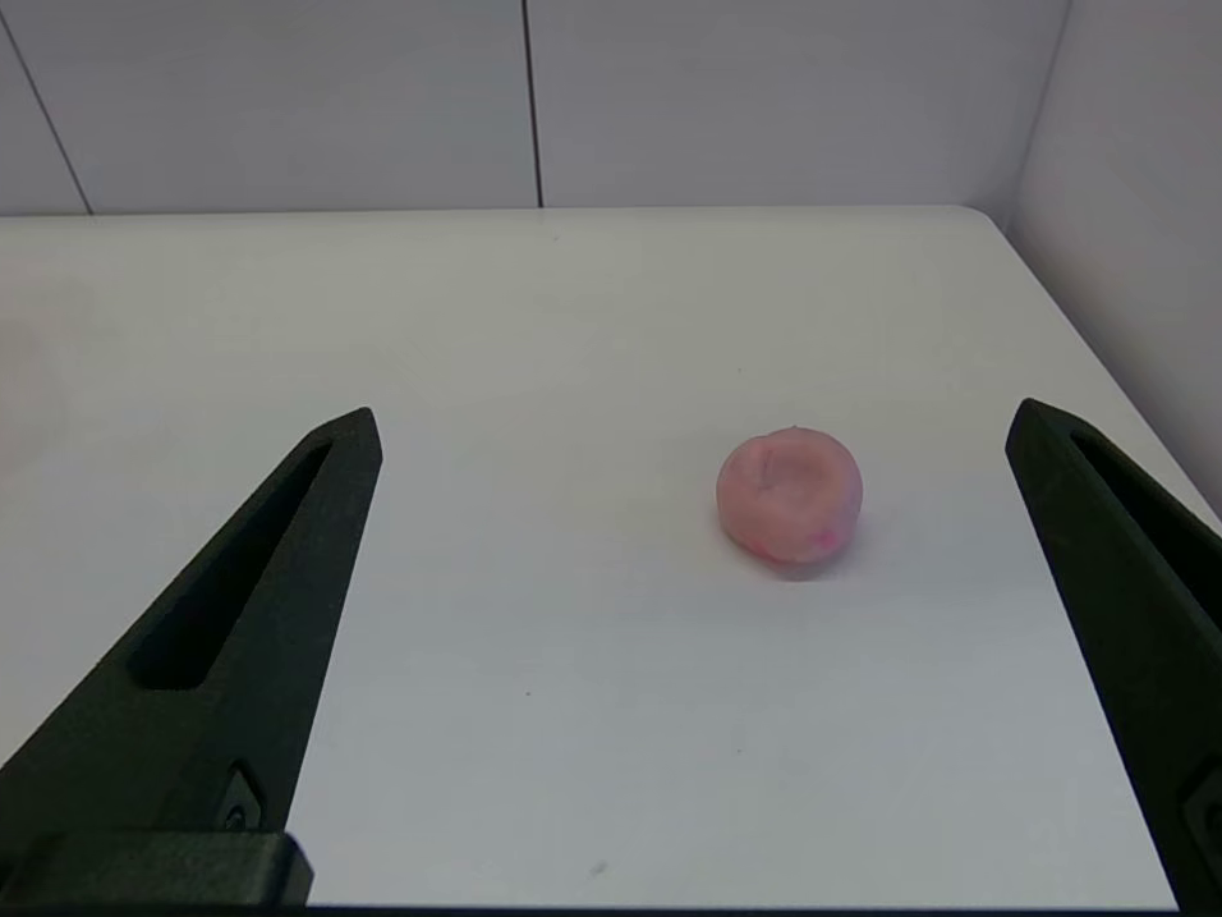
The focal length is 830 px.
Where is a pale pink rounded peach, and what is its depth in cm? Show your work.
Position in the image: (788, 481)
Opposite edges: (716, 495), (862, 495)
Size in the image = 862 - 716 = 146 px
Real size: about 5.9 cm
Depth = focal length * real size / size in the image = 830 * 5.9 / 146 = 33.5 cm
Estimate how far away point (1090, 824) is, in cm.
25.2
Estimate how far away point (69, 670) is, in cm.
31.2
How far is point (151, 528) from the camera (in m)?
0.375
